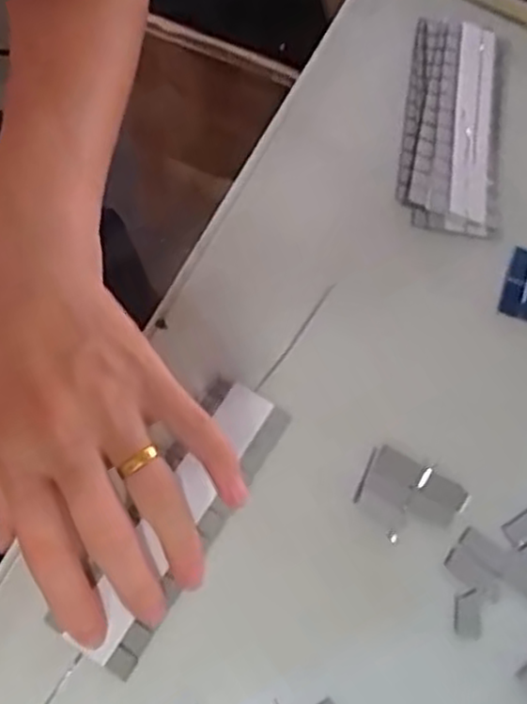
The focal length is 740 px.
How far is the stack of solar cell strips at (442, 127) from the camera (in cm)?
38.1
